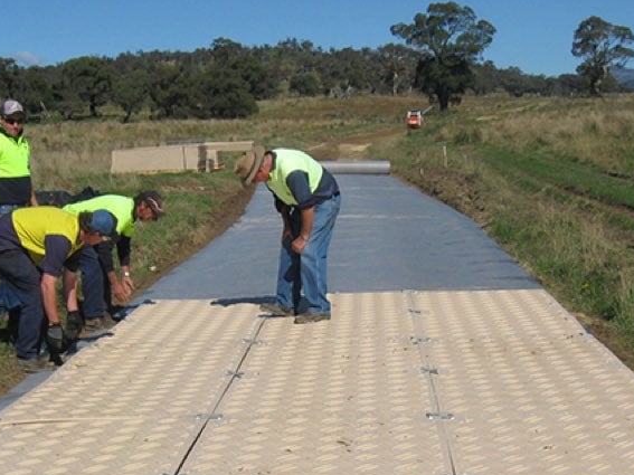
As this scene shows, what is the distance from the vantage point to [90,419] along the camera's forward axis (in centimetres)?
600

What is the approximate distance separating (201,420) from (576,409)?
222 cm

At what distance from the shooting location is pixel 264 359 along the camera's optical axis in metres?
7.33

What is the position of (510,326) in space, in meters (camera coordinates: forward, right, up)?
(8.15, 1.56, -0.72)

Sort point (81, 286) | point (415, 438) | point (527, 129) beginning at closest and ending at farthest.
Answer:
1. point (415, 438)
2. point (81, 286)
3. point (527, 129)

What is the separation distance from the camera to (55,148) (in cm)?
3582

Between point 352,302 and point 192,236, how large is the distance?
5.61 m

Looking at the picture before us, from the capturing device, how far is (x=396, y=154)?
112 feet

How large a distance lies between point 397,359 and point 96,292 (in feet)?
8.92

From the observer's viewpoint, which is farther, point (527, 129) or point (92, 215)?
point (527, 129)

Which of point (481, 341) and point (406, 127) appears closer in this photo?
point (481, 341)

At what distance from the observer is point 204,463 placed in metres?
5.22

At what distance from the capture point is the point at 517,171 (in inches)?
1053

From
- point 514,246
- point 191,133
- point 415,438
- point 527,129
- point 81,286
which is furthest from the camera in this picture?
point 191,133

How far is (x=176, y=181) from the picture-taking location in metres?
20.6

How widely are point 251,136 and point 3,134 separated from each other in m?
43.4

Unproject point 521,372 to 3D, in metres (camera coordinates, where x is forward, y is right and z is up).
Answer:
(6.82, 1.38, -0.91)

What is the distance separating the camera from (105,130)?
5767cm

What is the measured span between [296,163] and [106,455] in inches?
136

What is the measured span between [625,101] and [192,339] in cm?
6682

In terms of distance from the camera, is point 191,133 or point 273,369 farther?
point 191,133

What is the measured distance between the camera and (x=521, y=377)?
6.72 m

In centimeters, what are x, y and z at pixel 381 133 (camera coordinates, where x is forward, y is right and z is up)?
(5495, 351, 564)
